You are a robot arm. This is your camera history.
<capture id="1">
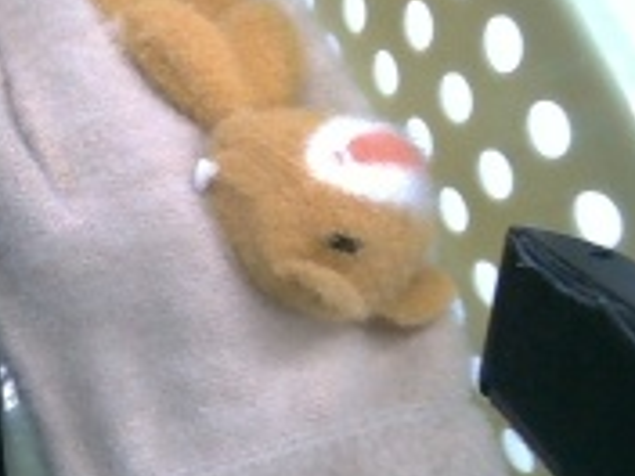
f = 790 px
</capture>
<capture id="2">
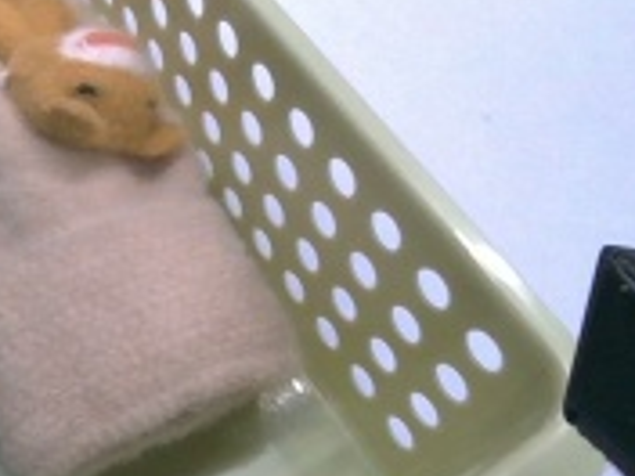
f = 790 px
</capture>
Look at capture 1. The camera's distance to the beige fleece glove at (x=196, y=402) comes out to 123 mm.
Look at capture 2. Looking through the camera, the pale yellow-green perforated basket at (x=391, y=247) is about 164 mm away.
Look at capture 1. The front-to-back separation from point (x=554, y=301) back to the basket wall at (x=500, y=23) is 36 mm.
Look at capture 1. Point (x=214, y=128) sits 136 mm from the camera.
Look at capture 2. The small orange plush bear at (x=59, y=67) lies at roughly 185 mm from the camera.
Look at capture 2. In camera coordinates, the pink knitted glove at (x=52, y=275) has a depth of 170 mm.
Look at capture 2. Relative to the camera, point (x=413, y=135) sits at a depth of 271 mm.
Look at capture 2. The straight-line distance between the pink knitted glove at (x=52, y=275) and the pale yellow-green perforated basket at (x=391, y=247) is 74 mm.
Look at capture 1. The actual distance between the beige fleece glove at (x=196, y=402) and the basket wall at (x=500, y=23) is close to 74 mm.
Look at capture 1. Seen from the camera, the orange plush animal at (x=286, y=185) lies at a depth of 125 mm.
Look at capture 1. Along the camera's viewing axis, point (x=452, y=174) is 148 mm out.
